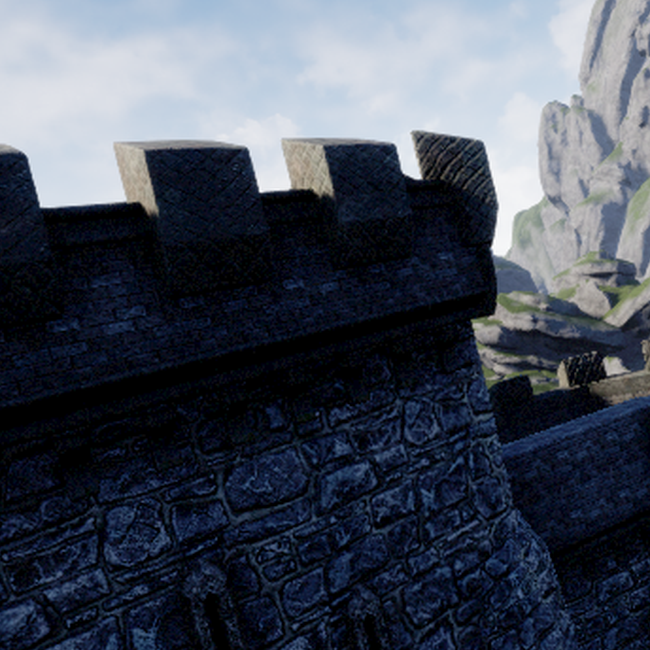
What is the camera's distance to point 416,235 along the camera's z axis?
405 inches

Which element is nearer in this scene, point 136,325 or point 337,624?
point 136,325

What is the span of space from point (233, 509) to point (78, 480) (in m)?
2.03

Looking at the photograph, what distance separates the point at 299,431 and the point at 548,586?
6018 mm

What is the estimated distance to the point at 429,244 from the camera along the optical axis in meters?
10.4

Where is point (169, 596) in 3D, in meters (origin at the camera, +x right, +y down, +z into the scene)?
(-1.93, 3.52, 8.38)

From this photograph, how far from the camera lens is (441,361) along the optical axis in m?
10.8

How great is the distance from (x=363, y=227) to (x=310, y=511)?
4380mm

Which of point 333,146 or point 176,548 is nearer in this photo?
point 176,548

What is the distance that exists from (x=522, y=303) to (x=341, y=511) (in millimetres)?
67389

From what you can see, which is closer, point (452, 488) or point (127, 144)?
point (127, 144)

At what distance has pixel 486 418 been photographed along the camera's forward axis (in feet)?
36.7

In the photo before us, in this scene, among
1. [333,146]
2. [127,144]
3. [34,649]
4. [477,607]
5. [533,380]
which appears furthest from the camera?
[533,380]

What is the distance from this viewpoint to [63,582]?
788 centimetres

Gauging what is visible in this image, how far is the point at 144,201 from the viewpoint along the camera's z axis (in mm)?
8199

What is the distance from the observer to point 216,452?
29.0 feet

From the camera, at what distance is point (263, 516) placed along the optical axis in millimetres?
9051

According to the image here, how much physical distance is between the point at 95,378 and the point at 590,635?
1355 centimetres

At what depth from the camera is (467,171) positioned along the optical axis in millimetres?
10612

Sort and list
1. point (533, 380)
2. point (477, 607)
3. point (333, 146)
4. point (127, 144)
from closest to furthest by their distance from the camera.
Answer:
point (127, 144), point (333, 146), point (477, 607), point (533, 380)

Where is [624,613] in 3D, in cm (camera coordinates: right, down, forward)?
(781, 752, 1463)

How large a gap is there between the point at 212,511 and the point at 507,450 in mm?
7953

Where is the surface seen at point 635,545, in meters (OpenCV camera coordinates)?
(8.22, 5.84, 14.80)
